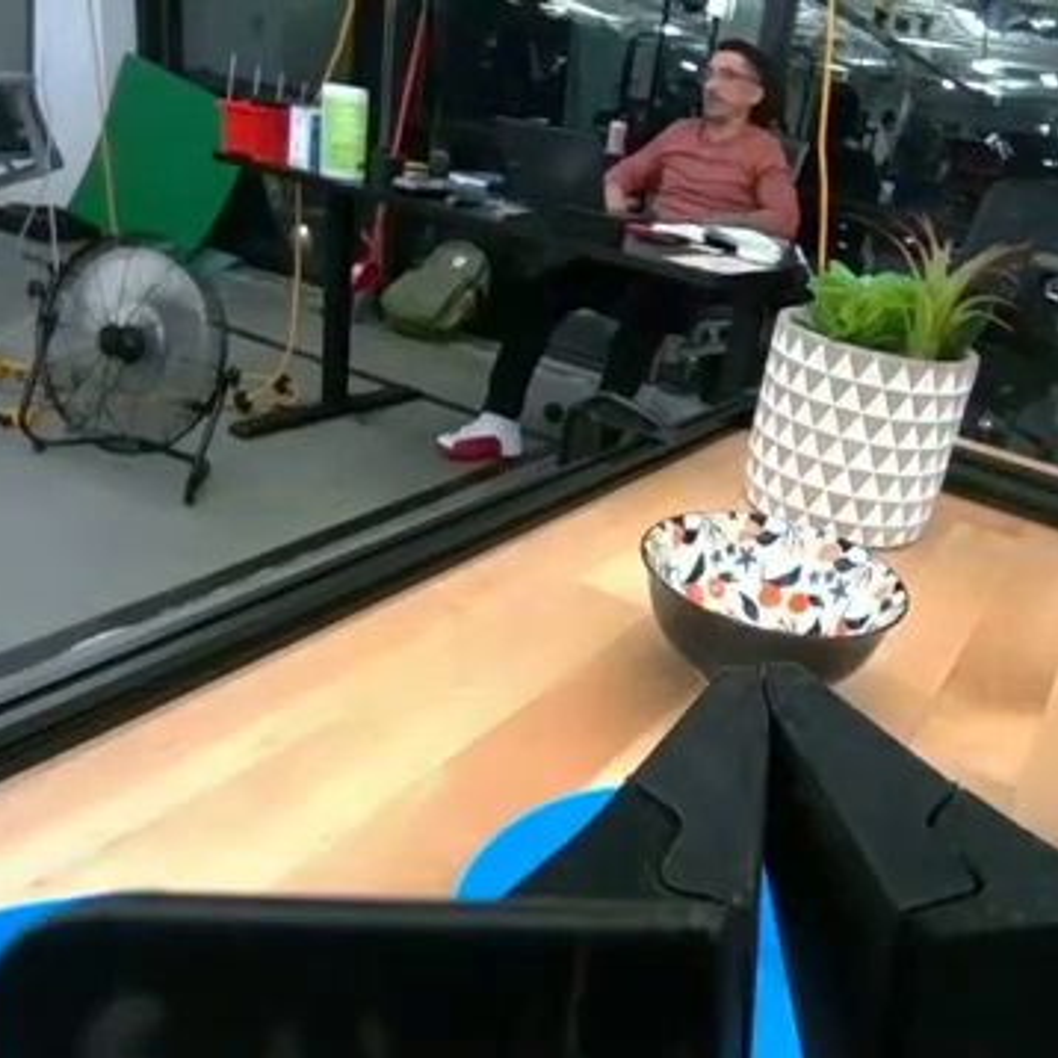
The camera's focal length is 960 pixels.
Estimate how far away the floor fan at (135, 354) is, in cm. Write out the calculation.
Actual size ≈ 51.5 cm
Edges: (106, 451), (167, 250)
Size in pixels = sqrt((167 - 106)^2 + (451 - 250)^2) = 210 px
Distance = focal length * actual size / size in pixels = 960 * 51.5 / 210 = 235.4 cm
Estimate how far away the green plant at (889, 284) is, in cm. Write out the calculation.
Actual size ≈ 10.9 cm
Edges: (826, 269), (995, 311)
Size in pixels = sqrt((995 - 826)^2 + (311 - 269)^2) = 174 px
Distance = focal length * actual size / size in pixels = 960 * 10.9 / 174 = 60.1 cm
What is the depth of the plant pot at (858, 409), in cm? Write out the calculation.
Actual size ≈ 12.9 cm
Edges: (757, 407), (951, 459)
Size in pixels = sqrt((951 - 757)^2 + (459 - 407)^2) = 201 px
Distance = focal length * actual size / size in pixels = 960 * 12.9 / 201 = 61.6 cm
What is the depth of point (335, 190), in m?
2.229
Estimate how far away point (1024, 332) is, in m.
1.268
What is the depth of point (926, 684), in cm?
48.0
